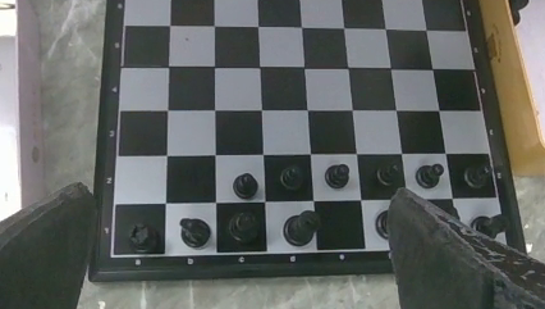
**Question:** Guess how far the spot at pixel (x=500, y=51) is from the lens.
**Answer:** about 394 millimetres

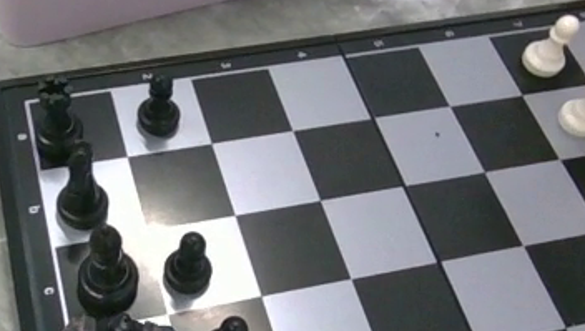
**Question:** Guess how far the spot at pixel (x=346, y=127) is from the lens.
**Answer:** about 286 millimetres

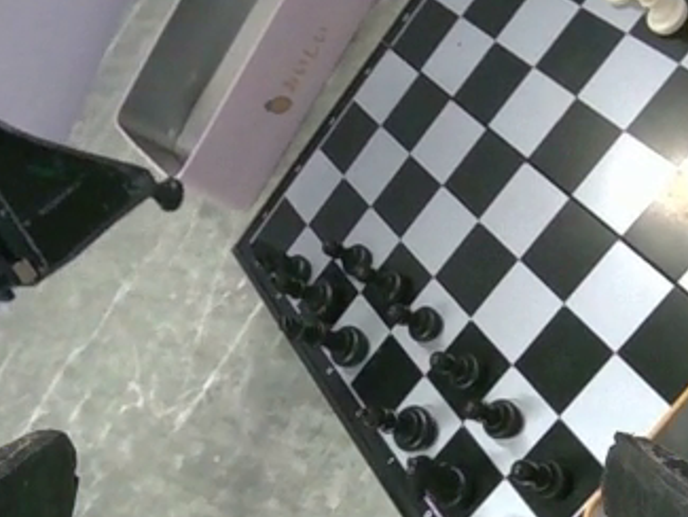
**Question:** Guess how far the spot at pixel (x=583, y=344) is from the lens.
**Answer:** about 341 millimetres

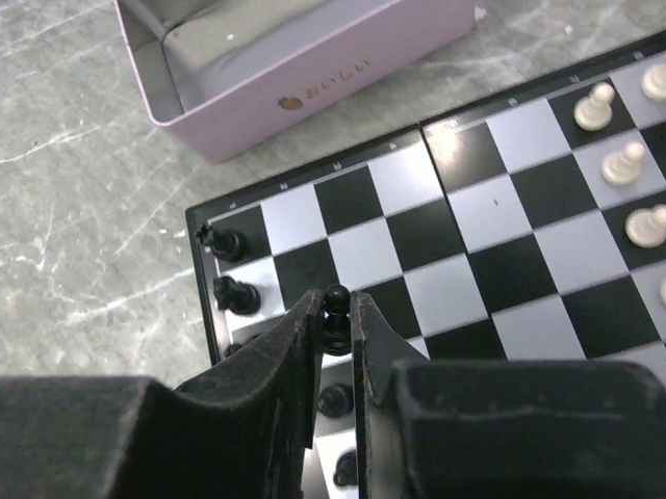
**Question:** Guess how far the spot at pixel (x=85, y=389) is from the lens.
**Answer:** about 35 millimetres

